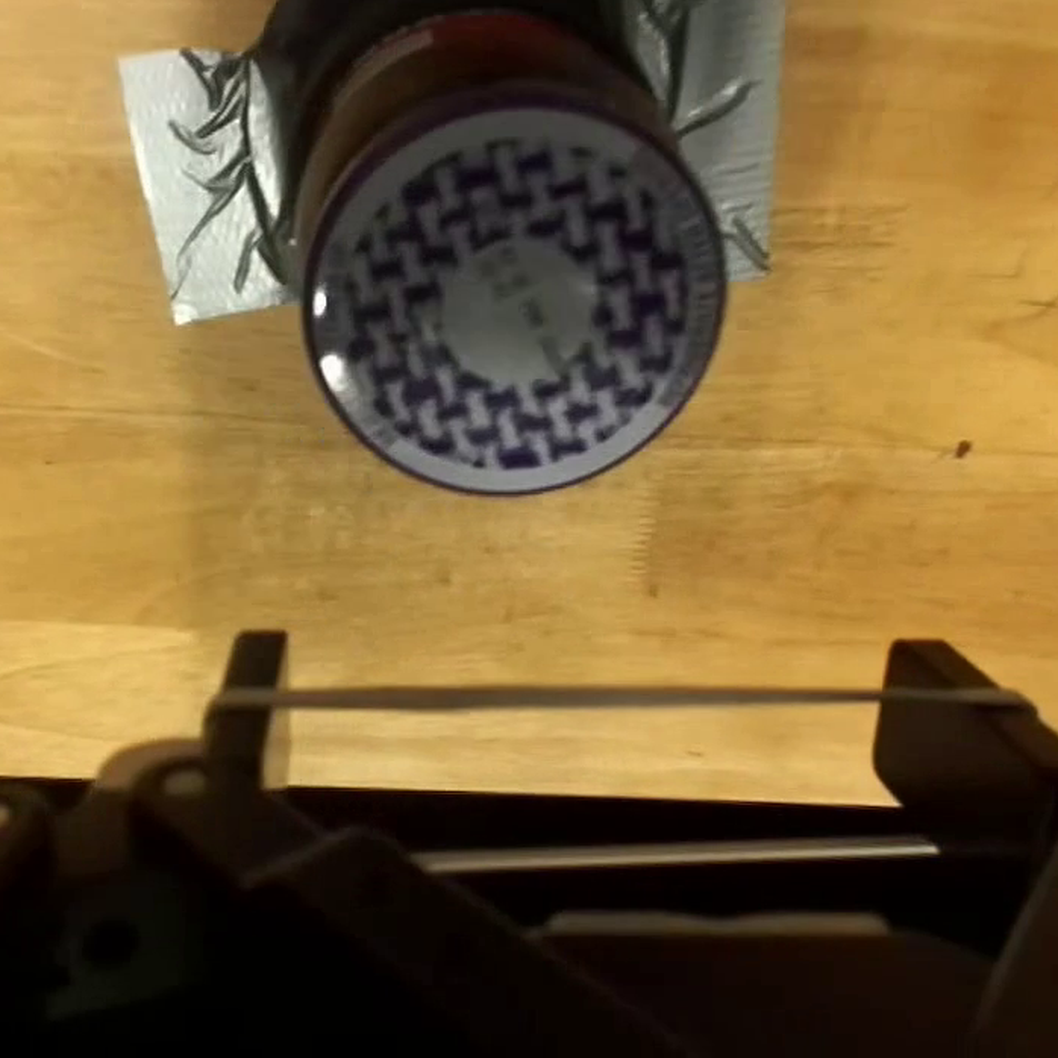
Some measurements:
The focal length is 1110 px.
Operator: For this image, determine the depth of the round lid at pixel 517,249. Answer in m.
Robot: 0.172 metres, roughly.
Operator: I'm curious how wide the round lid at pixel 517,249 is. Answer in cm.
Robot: Just about 6.5 centimetres.
